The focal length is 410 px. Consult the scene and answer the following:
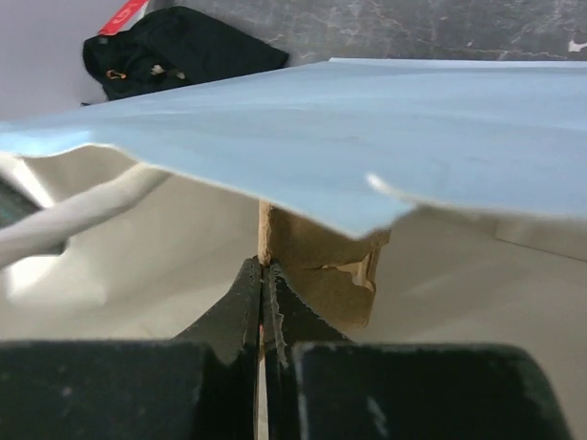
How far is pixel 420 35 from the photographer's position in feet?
1.058

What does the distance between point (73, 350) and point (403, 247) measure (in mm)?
313

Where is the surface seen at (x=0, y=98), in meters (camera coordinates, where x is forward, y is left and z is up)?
(0.596, 0.447, 0.185)

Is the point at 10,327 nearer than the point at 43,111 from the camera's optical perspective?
Yes

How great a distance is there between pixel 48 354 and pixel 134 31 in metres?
0.543

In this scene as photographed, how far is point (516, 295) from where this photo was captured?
0.282 meters

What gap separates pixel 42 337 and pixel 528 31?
0.341 m

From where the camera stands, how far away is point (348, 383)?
1.24 inches

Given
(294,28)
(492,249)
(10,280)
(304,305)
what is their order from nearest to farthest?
(304,305) < (10,280) < (492,249) < (294,28)

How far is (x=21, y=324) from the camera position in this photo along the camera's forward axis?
0.621 ft

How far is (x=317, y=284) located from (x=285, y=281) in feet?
0.136

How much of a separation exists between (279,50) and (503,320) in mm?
305

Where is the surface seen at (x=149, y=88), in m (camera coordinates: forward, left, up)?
(0.454, 0.163, 0.148)

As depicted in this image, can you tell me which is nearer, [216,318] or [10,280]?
[216,318]

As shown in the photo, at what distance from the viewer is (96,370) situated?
0.031 metres

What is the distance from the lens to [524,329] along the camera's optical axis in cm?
27.6

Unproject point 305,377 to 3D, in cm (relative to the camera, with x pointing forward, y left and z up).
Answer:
(3.2, -0.1, -1.2)

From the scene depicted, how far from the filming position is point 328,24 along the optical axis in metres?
0.374

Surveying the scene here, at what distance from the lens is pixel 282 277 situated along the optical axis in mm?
119

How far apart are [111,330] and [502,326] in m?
0.247

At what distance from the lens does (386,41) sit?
340mm

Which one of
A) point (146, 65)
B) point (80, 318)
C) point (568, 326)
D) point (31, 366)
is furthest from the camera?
point (146, 65)

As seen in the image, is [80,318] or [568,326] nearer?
[80,318]
